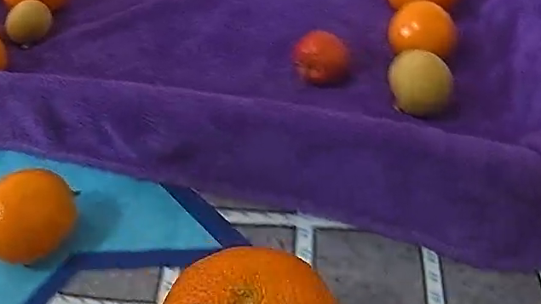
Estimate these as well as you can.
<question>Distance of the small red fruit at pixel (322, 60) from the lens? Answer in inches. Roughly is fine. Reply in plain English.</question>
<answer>The camera is separated from the small red fruit at pixel (322, 60) by 8 inches.</answer>
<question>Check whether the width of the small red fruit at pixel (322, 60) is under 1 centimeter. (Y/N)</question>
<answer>N</answer>
